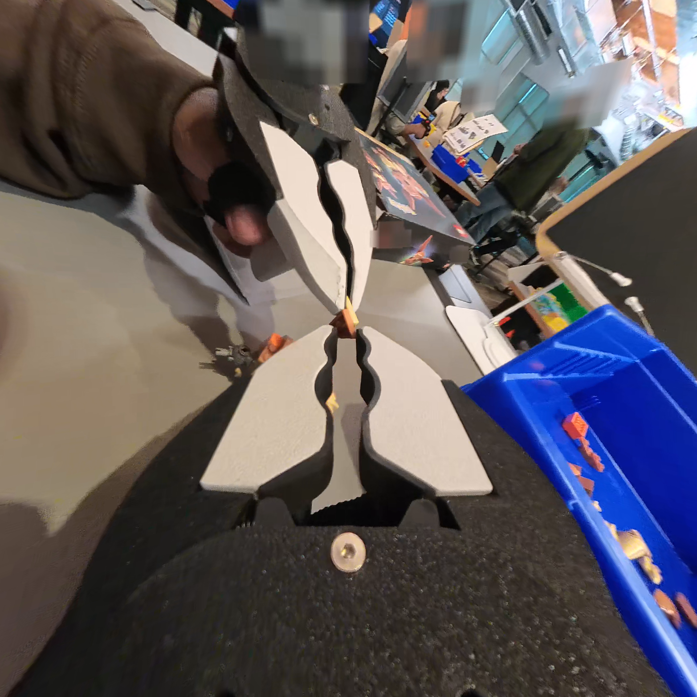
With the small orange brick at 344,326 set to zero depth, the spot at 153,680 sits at -10.4 centimeters.
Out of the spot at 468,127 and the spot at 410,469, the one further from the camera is the spot at 468,127.
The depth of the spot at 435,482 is 6.5 centimeters.
